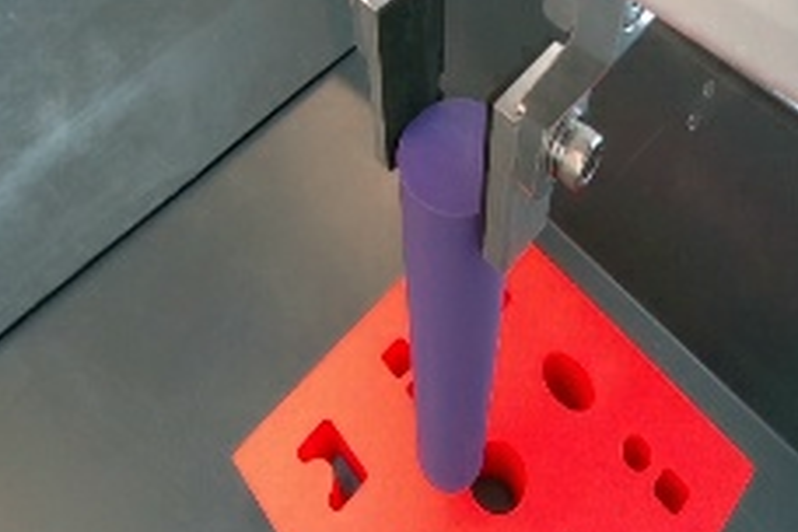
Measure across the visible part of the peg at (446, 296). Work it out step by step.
Real size ≈ 3.1 cm
Opposite edges: (406, 299), (500, 292)
Apparent size = √((500 - 406)² + (299 - 292)²) = 94 px
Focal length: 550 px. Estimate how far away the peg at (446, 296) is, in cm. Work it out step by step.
Distance = focal length × real size / apparent size = 550 × 3.1 / 94 = 18.1 cm
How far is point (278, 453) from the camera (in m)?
0.337
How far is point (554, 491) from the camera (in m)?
0.325
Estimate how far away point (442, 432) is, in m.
0.235
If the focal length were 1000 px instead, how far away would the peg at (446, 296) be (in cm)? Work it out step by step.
Distance = focal length × real size / apparent size = 1000 × 3.1 / 94 = 33.0 cm
